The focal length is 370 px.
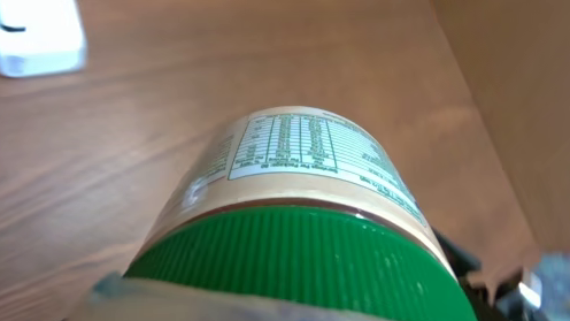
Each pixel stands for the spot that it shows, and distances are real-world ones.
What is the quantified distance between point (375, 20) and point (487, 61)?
0.985ft

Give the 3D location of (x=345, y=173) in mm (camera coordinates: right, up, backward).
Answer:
(12, -3, -76)

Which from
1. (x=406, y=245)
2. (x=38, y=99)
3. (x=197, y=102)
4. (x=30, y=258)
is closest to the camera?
(x=406, y=245)

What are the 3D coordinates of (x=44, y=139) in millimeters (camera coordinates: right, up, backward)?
(-289, 25, -444)

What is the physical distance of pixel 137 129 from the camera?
0.502 meters

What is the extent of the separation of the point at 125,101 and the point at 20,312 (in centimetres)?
27.3

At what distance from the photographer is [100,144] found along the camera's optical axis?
474mm

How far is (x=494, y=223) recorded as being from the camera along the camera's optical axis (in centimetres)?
85.7

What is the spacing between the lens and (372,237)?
0.061m

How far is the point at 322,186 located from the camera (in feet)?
0.230

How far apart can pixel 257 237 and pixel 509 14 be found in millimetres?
961

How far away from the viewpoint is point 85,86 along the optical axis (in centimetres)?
48.2

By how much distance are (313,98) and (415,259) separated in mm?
622

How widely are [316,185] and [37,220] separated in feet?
1.506

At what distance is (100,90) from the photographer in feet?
1.607

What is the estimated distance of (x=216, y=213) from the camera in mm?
67

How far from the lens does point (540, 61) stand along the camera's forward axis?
79.5cm

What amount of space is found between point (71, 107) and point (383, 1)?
2.259ft

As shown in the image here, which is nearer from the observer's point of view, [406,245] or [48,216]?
[406,245]

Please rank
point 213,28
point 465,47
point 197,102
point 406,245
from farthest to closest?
point 465,47 > point 213,28 > point 197,102 > point 406,245

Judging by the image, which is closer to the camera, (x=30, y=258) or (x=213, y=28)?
(x=30, y=258)

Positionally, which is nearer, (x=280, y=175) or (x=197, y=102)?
(x=280, y=175)

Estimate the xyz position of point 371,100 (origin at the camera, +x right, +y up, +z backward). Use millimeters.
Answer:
(173, 120, -747)
